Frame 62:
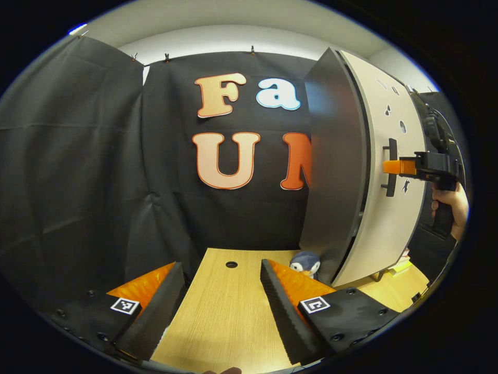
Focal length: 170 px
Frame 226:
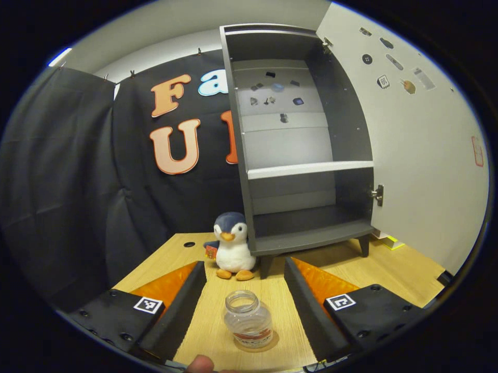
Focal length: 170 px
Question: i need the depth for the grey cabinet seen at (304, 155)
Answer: 62.7 cm

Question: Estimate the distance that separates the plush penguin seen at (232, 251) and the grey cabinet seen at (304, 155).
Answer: 48.2 cm

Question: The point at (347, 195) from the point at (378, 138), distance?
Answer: 28.5 cm

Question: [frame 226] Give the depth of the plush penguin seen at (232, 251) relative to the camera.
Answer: 44.9 cm

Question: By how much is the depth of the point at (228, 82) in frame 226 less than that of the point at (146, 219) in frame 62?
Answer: 37.7 cm

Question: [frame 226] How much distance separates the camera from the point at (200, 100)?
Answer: 80.5 cm

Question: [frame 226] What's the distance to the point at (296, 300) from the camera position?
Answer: 9.5 cm

